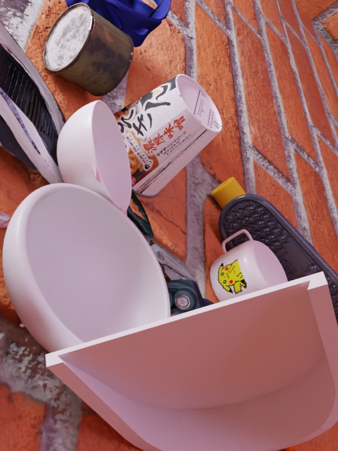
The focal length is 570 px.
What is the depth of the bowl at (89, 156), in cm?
59.8
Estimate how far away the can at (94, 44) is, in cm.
72.1
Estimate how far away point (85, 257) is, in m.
0.48
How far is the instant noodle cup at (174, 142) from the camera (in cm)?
72.7
